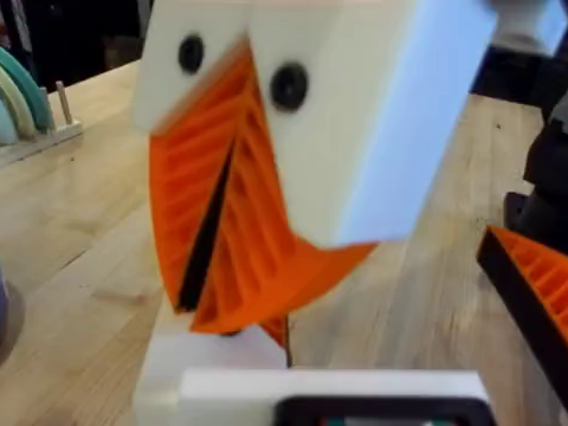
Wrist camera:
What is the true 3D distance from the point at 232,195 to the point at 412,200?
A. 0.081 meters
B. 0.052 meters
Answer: B
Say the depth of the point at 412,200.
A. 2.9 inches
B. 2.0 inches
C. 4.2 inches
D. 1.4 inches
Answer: C
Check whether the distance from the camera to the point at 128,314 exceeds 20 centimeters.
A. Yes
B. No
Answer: A
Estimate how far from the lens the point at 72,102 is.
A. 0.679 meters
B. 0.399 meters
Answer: A
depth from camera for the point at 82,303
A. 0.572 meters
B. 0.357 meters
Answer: B
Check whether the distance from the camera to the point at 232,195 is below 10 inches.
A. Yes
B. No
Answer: A
